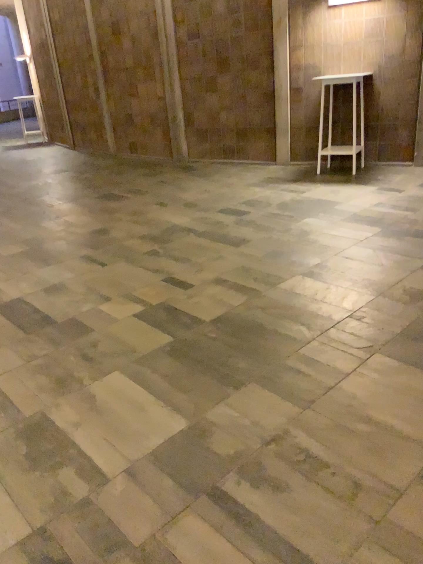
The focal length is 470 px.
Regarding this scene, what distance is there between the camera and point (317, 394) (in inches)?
83.0

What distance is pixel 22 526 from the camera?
1.60 meters

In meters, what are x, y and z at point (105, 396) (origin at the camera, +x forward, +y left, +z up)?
(2.22, 0.50, -0.57)

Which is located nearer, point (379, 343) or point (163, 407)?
point (163, 407)

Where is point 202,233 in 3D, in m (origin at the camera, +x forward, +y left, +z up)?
(4.39, 0.07, 0.40)

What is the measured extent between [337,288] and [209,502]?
5.94ft

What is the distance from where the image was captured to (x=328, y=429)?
1.89 metres

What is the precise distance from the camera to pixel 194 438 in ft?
6.31

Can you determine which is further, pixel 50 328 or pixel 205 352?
pixel 50 328

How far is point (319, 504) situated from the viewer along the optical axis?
158 centimetres

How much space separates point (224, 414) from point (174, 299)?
1.22 m

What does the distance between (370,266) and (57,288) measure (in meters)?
2.29

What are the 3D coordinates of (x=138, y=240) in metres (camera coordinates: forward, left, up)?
(4.36, 0.67, 0.33)

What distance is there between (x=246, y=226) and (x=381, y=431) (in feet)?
9.37

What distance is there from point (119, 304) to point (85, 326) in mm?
315

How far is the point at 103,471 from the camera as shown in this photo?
1799 mm

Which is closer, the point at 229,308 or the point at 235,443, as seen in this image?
the point at 235,443

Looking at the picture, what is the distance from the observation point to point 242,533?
1.50m

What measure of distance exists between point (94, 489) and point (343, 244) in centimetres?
279

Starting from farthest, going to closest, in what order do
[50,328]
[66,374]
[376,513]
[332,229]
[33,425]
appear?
[332,229], [50,328], [66,374], [33,425], [376,513]

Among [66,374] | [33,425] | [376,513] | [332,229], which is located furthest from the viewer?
[332,229]

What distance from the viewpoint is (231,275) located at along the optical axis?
3.43 metres

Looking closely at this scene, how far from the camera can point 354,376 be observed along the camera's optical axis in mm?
2207
